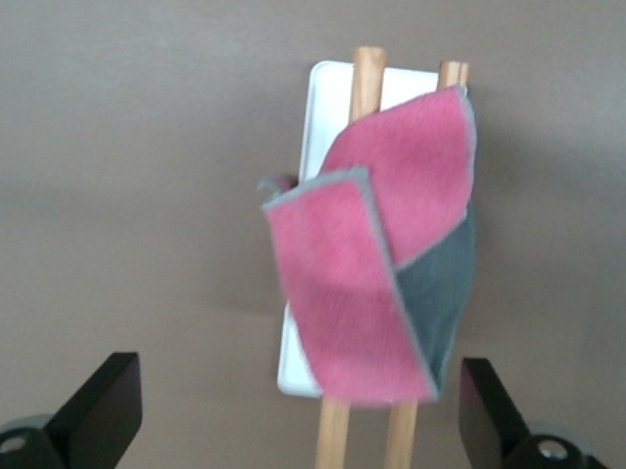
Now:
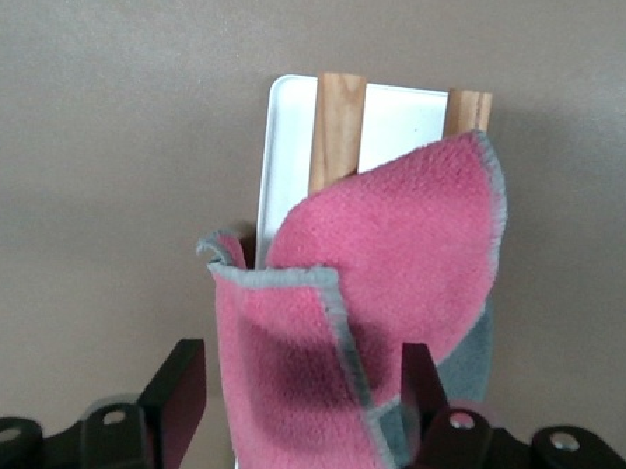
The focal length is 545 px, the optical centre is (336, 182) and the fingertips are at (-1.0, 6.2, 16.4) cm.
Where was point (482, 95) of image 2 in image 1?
[462, 64]
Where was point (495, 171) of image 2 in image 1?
[467, 109]
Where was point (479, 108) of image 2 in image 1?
[460, 72]
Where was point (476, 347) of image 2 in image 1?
[462, 243]
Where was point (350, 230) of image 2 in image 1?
[376, 144]
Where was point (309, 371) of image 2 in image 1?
[349, 238]
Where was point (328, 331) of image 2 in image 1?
[362, 209]
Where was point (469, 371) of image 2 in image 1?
[457, 262]
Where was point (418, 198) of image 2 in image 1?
[418, 125]
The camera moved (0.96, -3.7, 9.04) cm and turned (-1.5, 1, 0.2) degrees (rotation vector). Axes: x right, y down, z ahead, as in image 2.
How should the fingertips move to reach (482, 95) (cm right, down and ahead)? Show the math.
Same point in image 1: (462, 64)
Lens distortion: small
With the camera's turn undone = (462, 64) rotated by (1.5, -1, -0.2) degrees = (452, 49)
Parallax in y = 49 - 95 = -46 px
Pixels from centre = 49 - 182 = -133 px
Depth = (focal length × move down - pixels from centre × move ahead) / parallax = (545 × (-3.7) - (-133) × 9.04) / (-46) = (-2016.5 - (-1202.32)) / (-46) = -814.18 / (-46) = 17.7 cm
Right of the camera = (x - centre x) × depth / focal length = (482 - 336) × 17.7 / 545 = 4.7 cm
Down from the camera = (y - centre y) × depth / focal length = (95 - 182) × 17.7 / 545 = -2.8 cm
Offset = (right, down, depth) - fingertips = (4.7, -2.8, 17.7) - (-1.0, 6.2, 16.4) = (5.7, -9.0, 1.3) cm
Is that point where the fingertips would close? no
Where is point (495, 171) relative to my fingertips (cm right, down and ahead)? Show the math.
Same point in image 1: (467, 109)
Lens distortion: small
With the camera's turn undone = (467, 109) rotated by (1.5, -1, -0.2) degrees = (457, 94)
Parallax in y = 94 - 171 = -77 px
Pixels from centre = 94 - 182 = -88 px
Depth = (focal length × move down - pixels from centre × move ahead) / parallax = (545 × (-3.7) - (-88) × 9.04) / (-77) = (-2016.5 - (-795.52)) / (-77) = -1220.98 / (-77) = 15.9 cm
Right of the camera = (x - centre x) × depth / focal length = (495 - 336) × 15.9 / 545 = 4.6 cm
Down from the camera = (y - centre y) × depth / focal length = (171 - 182) × 15.9 / 545 = -0.3 cm
Offset = (right, down, depth) - fingertips = (4.6, -0.3, 15.9) - (-1.0, 6.2, 16.4) = (5.6, -6.5, -0.5) cm
Is that point where the fingertips would close? no
